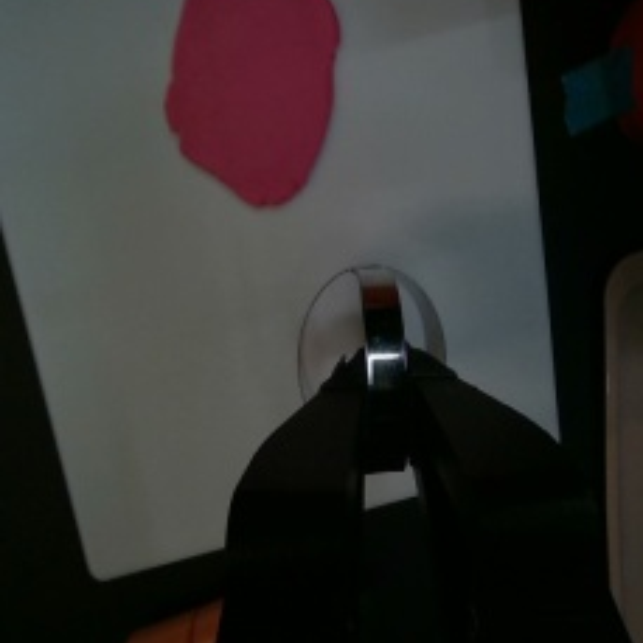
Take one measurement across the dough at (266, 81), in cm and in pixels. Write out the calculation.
Real span ≈ 7.6 cm
Endpoints: (171, 72), (333, 88)
Span in pixels = √((333 − 171)² + (88 − 72)²) = 163 px
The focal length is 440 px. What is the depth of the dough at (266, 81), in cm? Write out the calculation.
Distance = focal length × real span ÷ span in pixels = 440 × 7.6 ÷ 163 = 20.5 cm
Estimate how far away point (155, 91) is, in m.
0.204
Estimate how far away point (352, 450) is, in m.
0.085
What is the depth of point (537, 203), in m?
0.223
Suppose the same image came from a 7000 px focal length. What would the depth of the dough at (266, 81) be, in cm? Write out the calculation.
Distance = focal length × real span ÷ span in pixels = 7000 × 7.6 ÷ 163 = 326.4 cm
